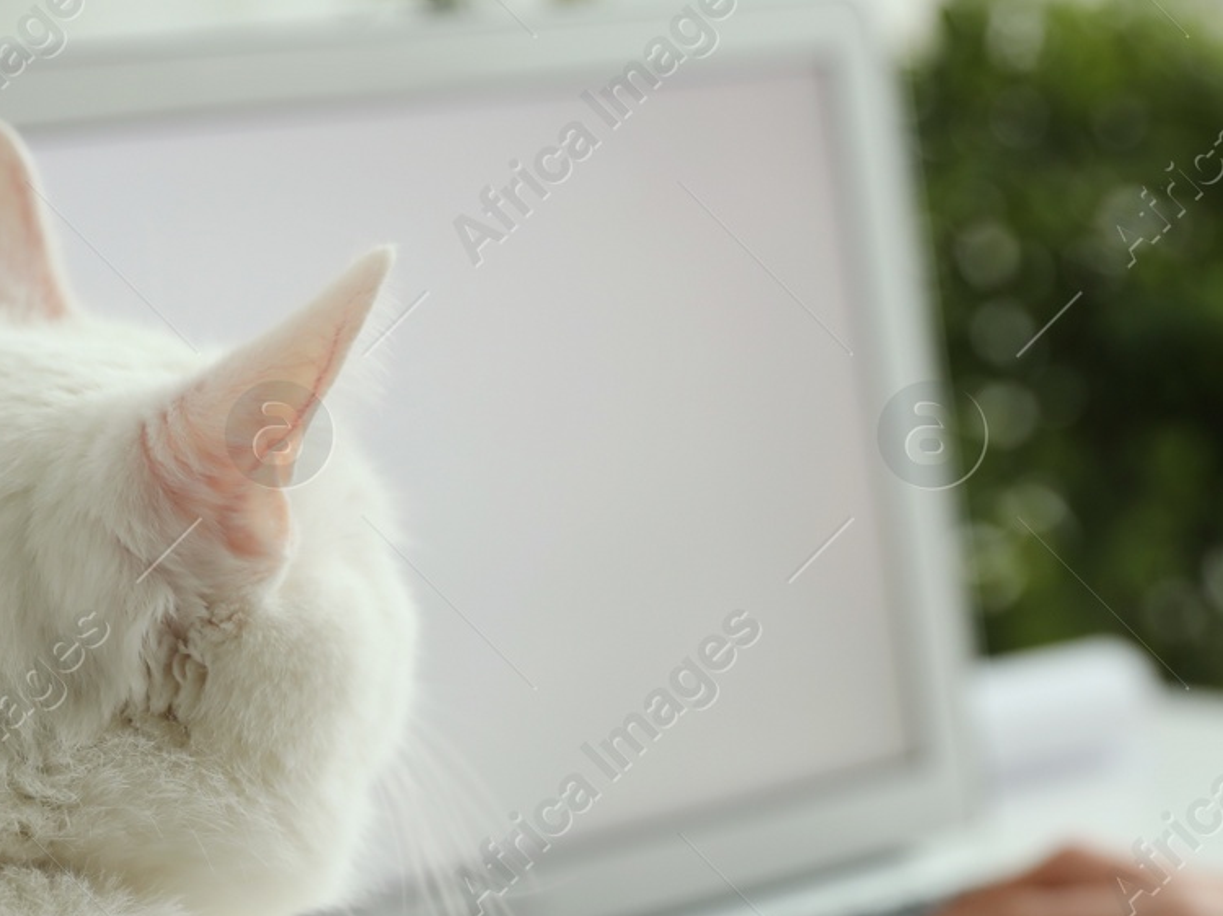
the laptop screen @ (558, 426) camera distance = 577 mm
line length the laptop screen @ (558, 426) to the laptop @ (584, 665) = 56 mm
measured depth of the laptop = 582 mm
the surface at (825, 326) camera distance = 628 mm
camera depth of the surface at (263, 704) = 371 mm
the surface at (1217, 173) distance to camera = 864 mm
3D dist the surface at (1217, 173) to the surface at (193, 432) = 610 mm
